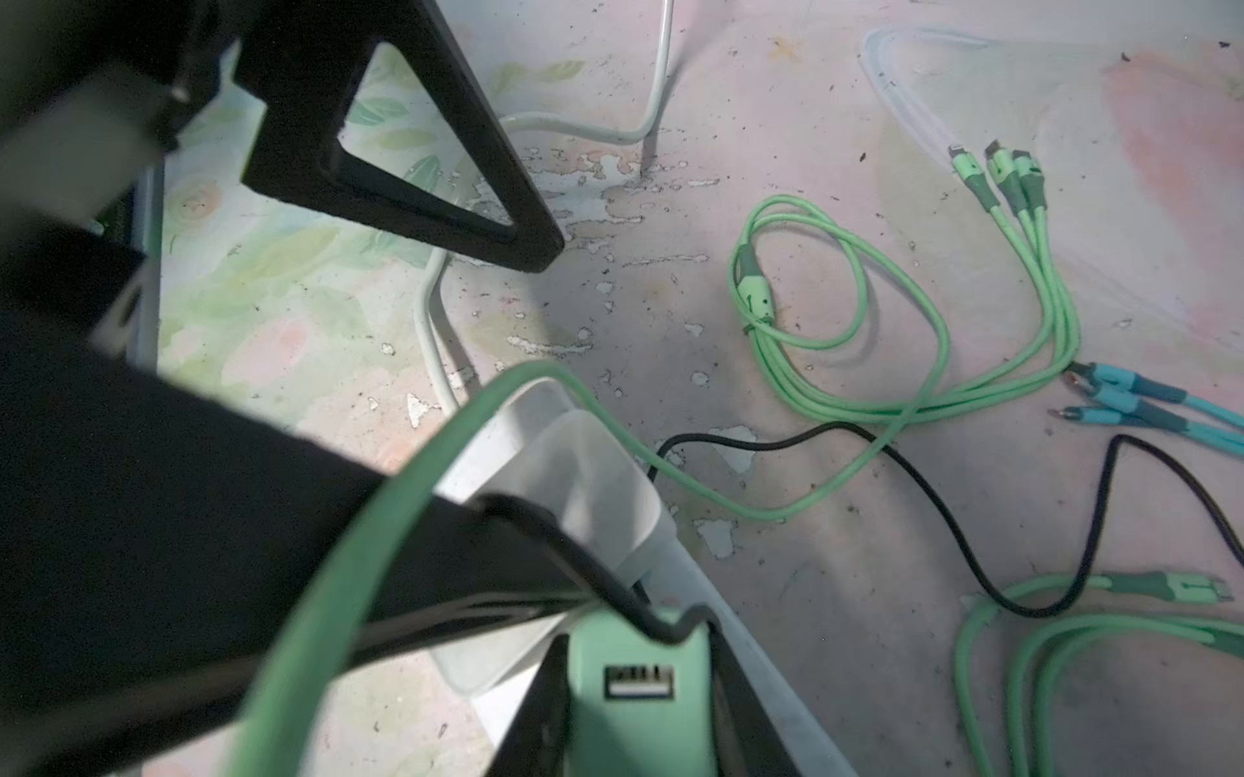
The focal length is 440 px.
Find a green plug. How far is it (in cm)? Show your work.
Pixel: (965, 163)
Edge pixels: (953, 146), (992, 207)
Span in the image = √((992 − 953)² + (207 − 146)²) = 72 px
Physical span ≈ 3.7 cm
Distance = focal length × physical span ÷ span in the image = 440 × 3.7 ÷ 72 = 22.6 cm
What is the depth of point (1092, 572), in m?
0.158
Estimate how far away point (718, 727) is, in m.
0.077
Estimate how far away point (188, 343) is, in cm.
22.2
